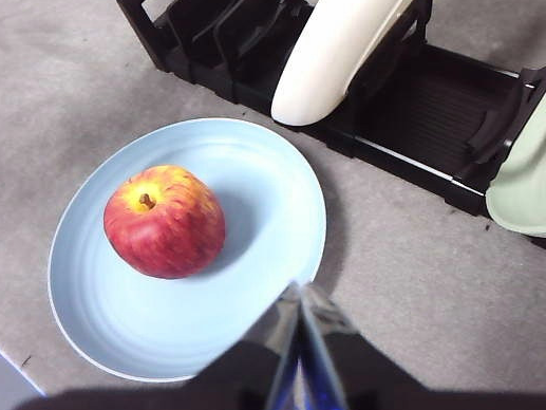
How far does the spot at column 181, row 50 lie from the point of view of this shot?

0.416 m

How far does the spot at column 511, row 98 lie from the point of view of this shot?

0.319 m

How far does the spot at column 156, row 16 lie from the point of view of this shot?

0.498 m

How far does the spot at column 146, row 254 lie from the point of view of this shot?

0.293 m

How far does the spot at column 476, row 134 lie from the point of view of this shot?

0.330 m

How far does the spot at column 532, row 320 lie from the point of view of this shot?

0.278 m

